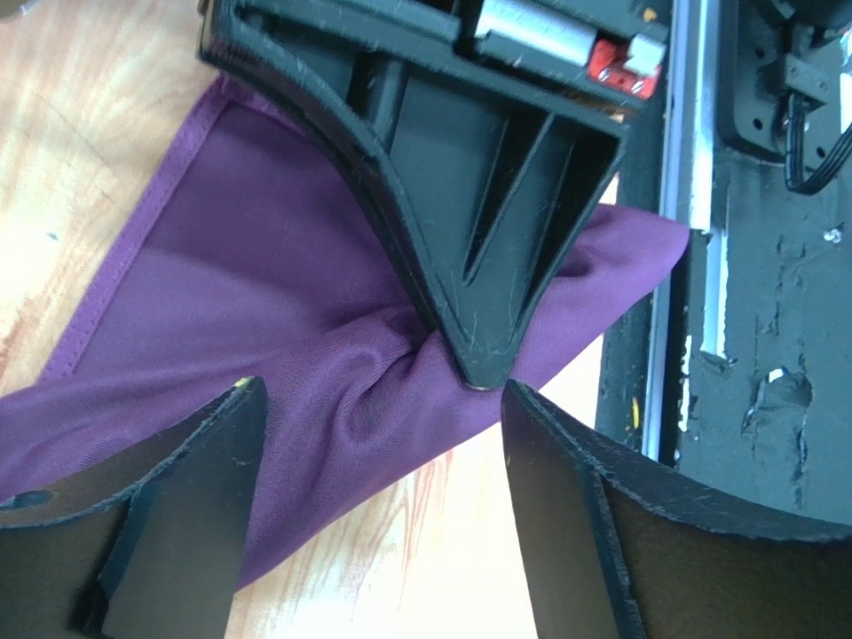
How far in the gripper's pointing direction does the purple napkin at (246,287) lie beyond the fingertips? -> approximately 49 millimetres
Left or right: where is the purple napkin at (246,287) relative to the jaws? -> left
